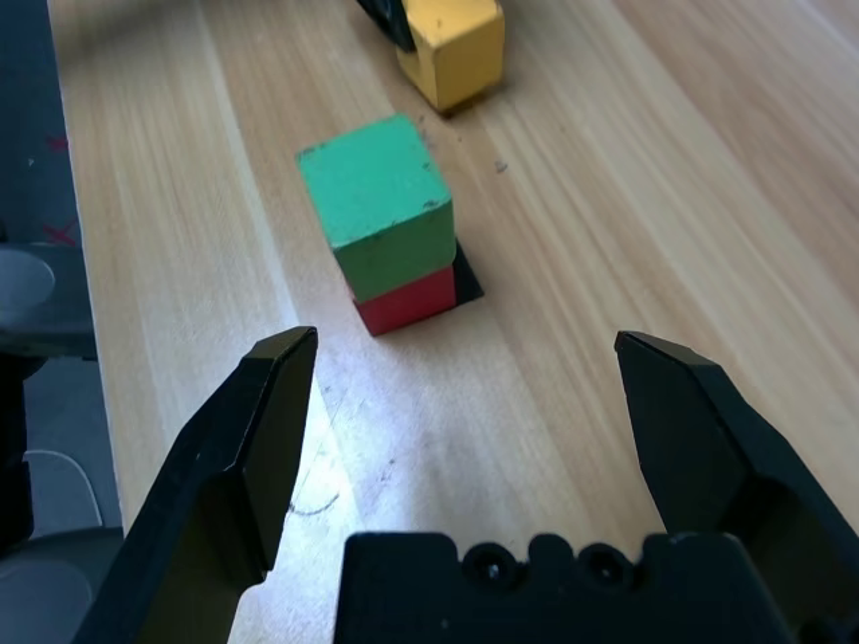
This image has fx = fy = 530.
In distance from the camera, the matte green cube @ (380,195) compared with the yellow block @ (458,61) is closer.
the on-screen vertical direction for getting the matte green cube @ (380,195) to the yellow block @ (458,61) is up
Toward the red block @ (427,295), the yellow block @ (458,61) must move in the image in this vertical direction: down.
